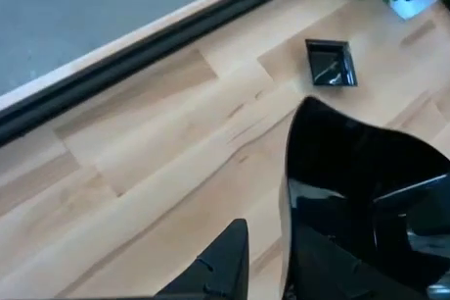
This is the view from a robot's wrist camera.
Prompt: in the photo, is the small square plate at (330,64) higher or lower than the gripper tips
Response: higher

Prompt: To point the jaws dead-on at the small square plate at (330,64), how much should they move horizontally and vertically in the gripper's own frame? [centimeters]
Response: 9.5 right, then 5.6 up

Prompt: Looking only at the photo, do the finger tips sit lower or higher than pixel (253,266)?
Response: higher

